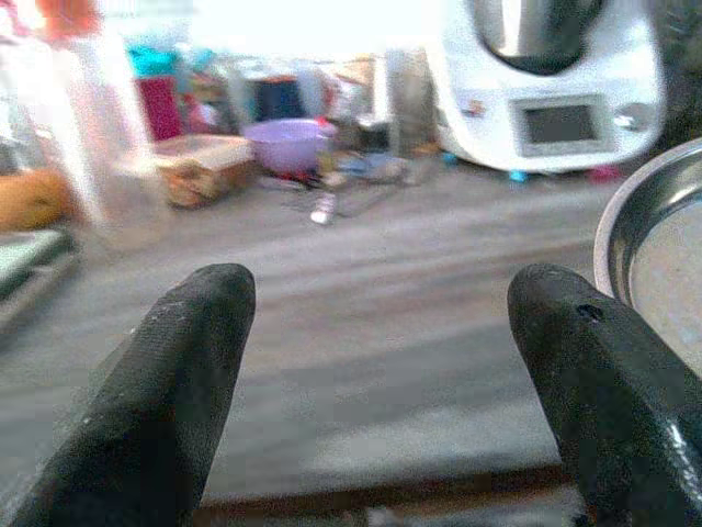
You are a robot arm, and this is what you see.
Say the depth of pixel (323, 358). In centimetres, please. 27 cm
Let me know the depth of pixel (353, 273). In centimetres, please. 36 cm
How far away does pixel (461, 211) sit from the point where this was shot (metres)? 0.48 m
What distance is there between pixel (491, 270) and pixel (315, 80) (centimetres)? 52 cm
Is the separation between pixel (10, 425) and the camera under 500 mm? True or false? true
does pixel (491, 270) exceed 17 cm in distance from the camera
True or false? true
